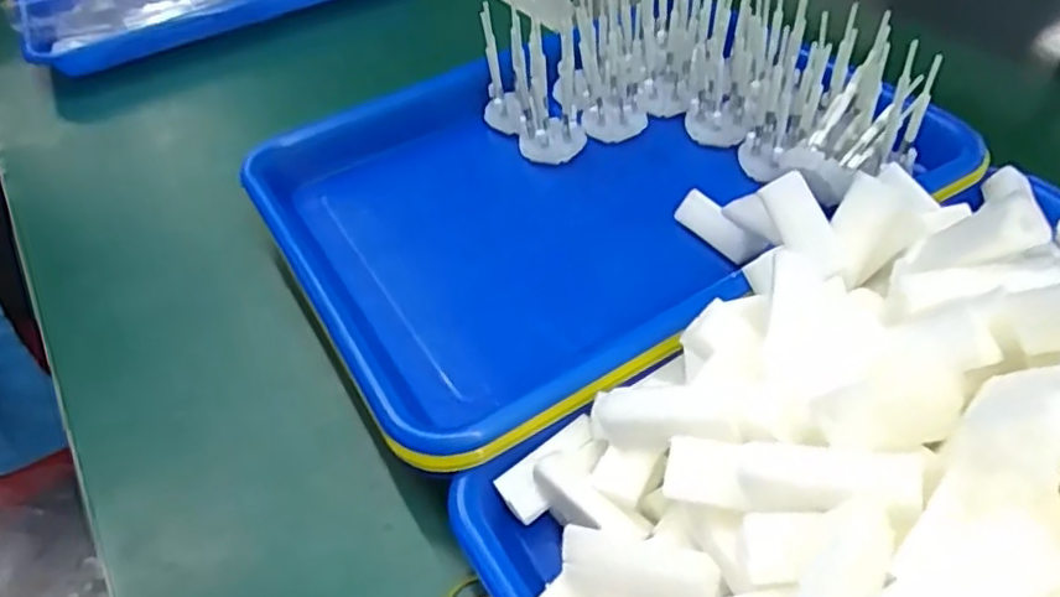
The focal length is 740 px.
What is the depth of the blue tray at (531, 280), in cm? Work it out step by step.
Edges: (348, 370), (728, 149)
True size ≈ 23.9 cm
Apparent size = √((728 − 348)² + (370 − 149)²) = 440 px
Depth = focal length × true size / apparent size = 740 × 23.9 / 440 = 40.2 cm
